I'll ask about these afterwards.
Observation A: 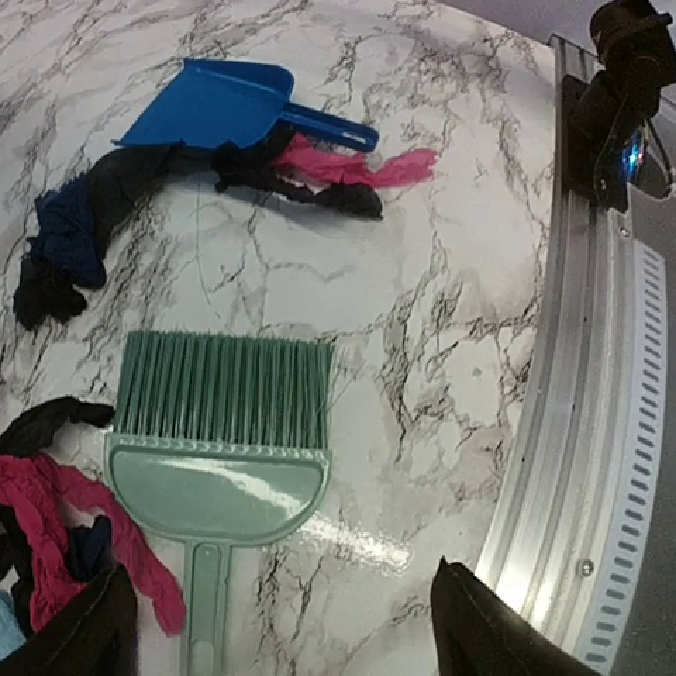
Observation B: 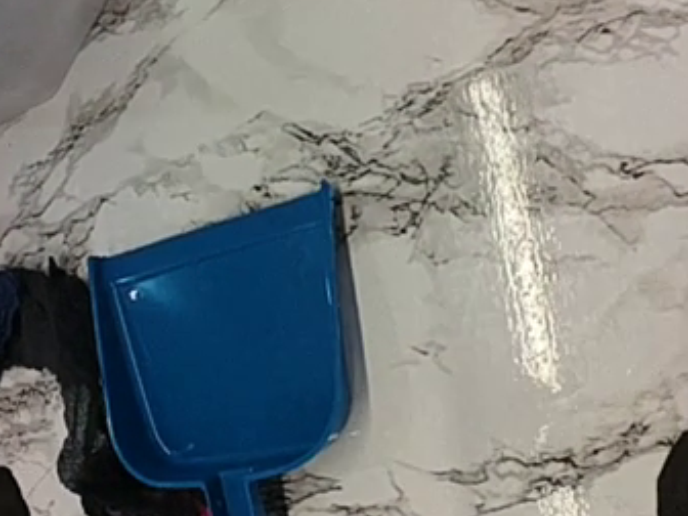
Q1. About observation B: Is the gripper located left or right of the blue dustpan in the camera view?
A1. Right.

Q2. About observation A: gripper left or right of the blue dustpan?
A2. Right.

